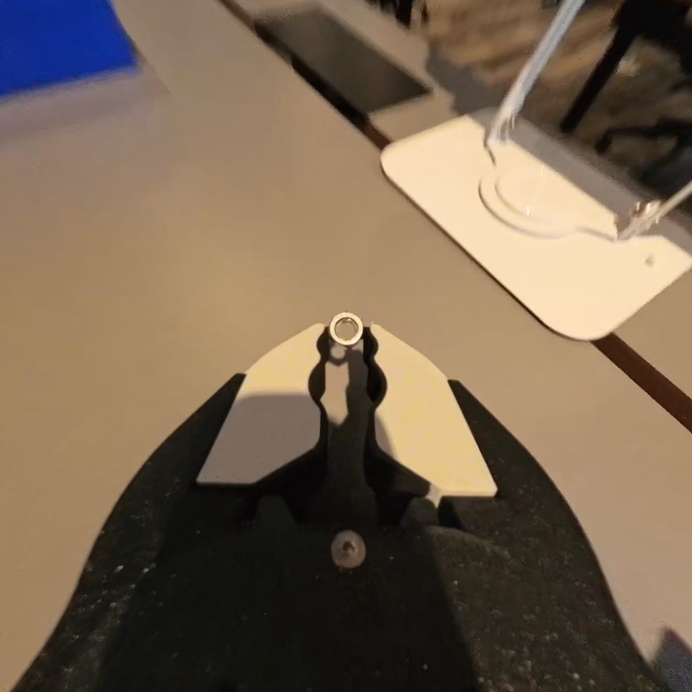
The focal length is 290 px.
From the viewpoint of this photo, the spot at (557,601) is 4 centimeters away.
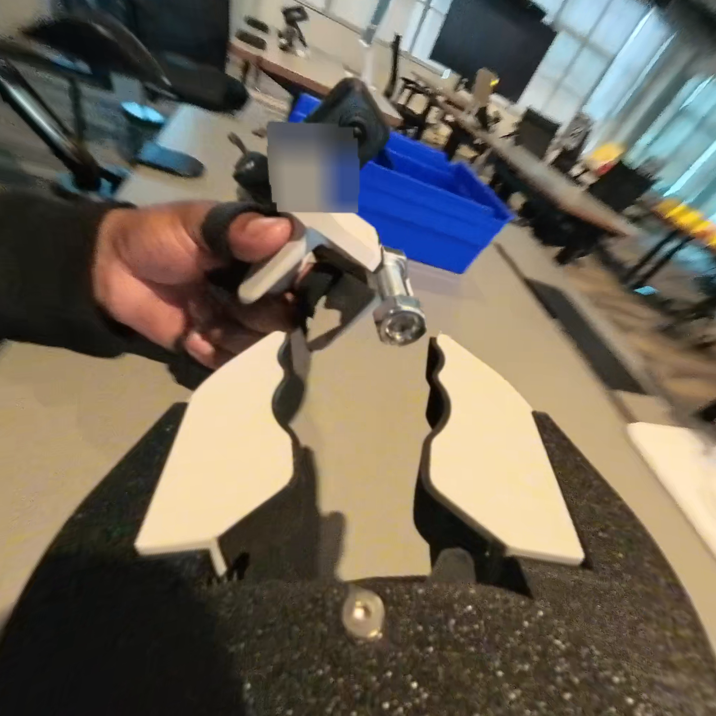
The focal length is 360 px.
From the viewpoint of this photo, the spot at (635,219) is 432 centimeters away.
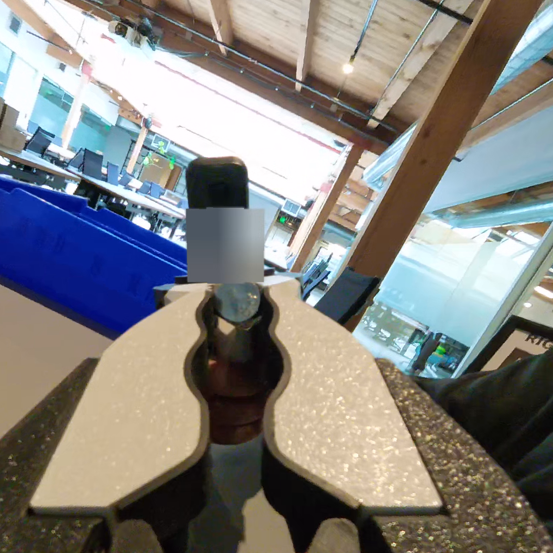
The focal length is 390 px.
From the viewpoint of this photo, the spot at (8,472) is 6 centimeters away.
